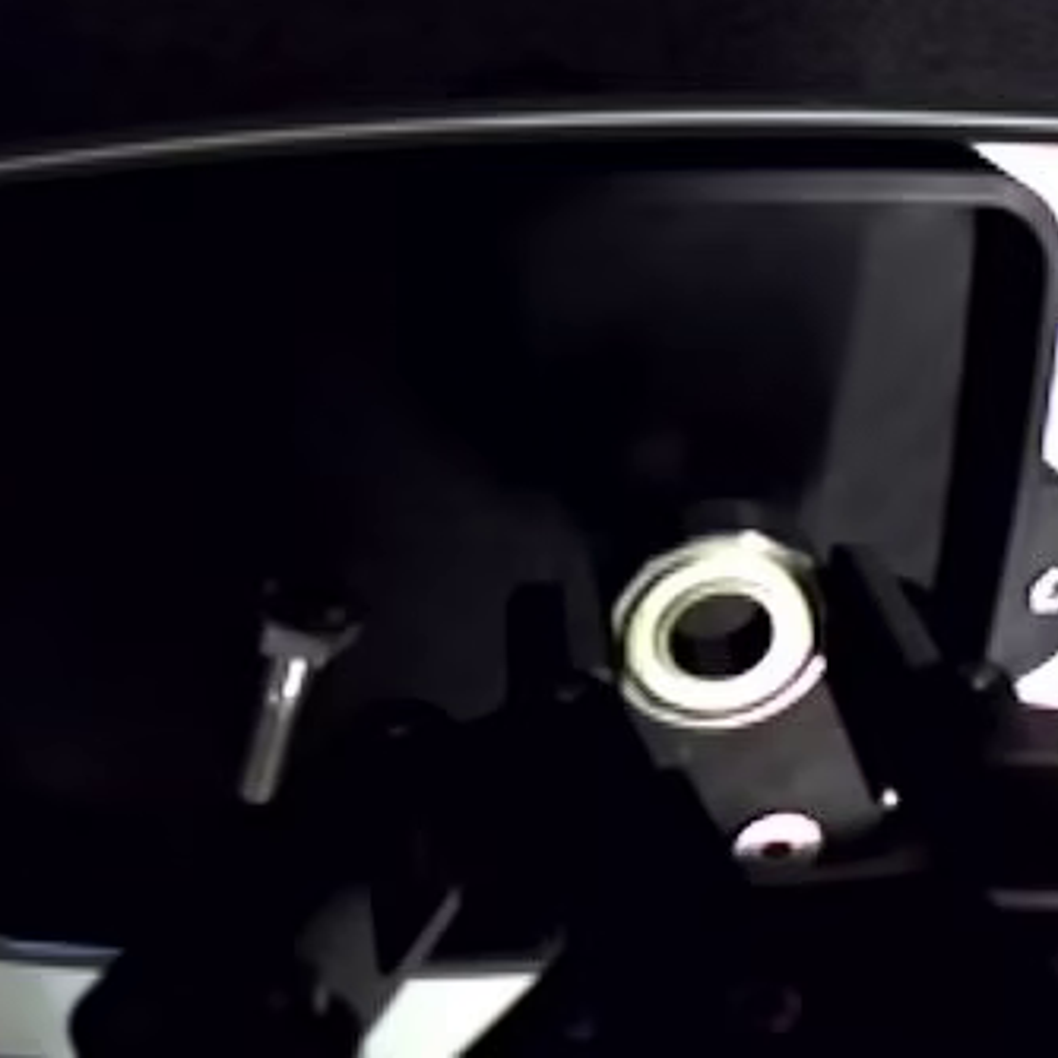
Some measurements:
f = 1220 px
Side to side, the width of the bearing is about 2.9 cm.
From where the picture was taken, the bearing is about 17.6 cm away.
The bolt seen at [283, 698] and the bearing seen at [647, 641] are 6.3 cm apart.
